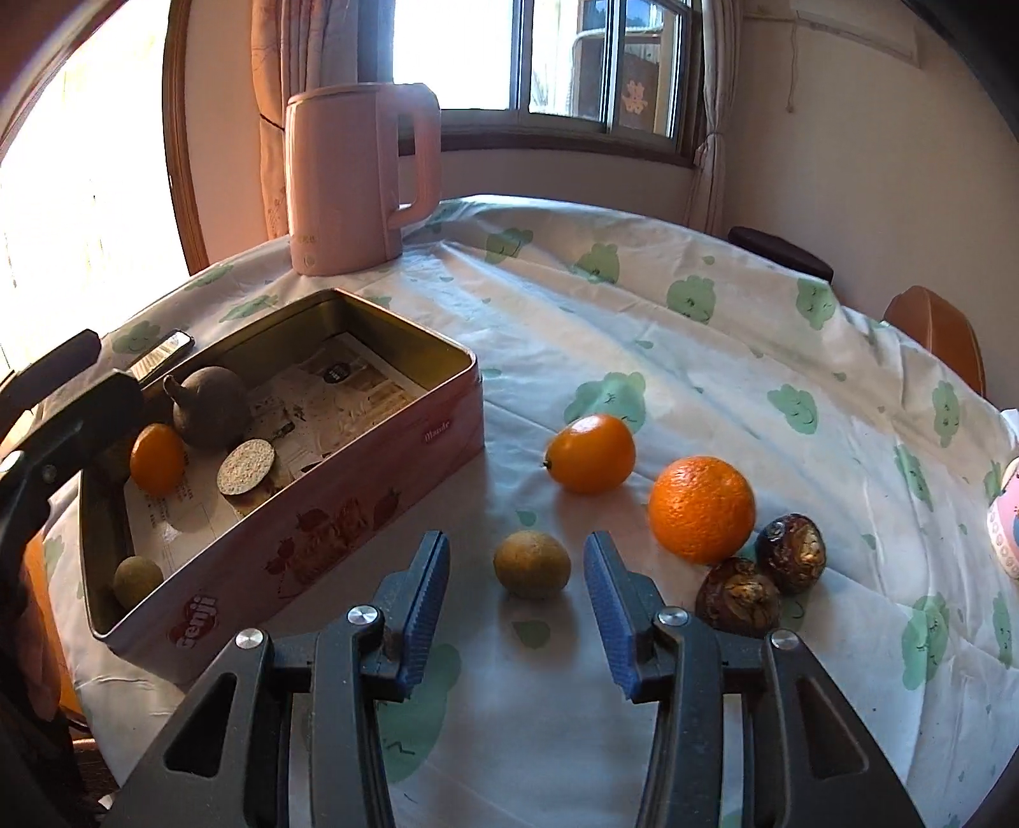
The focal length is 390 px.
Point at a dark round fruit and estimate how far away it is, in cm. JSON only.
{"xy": [207, 408], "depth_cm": 15.6}
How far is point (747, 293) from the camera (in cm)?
28.1
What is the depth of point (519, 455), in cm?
18.8
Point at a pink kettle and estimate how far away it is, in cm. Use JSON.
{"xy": [354, 179], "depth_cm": 30.9}
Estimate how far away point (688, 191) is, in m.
1.724
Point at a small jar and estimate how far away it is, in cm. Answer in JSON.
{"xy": [247, 475], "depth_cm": 13.3}
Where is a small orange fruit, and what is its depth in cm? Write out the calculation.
Pixel: (591, 454)
Edges: (551, 476), (632, 436)
Span in the image = √((632 − 551)² + (476 − 436)²) = 90 px
Physical span ≈ 3.9 cm
Depth = focal length × physical span / span in the image = 390 × 3.9 / 90 = 16.9 cm
